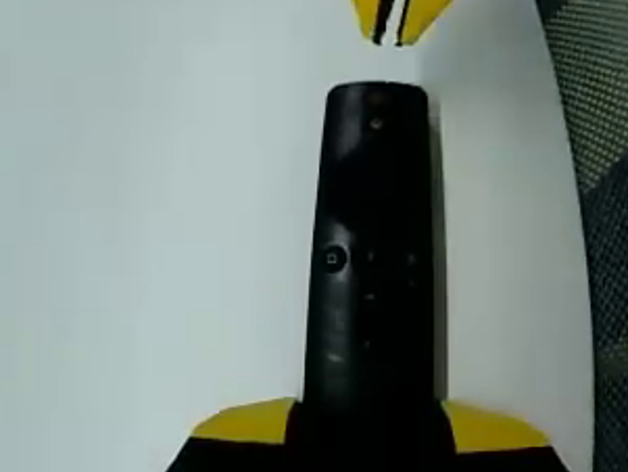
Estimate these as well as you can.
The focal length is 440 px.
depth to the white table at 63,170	18.8cm
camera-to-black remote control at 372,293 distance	12.7cm
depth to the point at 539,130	15.8cm
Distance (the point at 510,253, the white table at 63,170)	19.9cm
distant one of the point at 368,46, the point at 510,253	the point at 368,46
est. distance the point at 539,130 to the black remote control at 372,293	9.9cm
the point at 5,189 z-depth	19.2cm
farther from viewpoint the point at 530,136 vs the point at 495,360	the point at 530,136
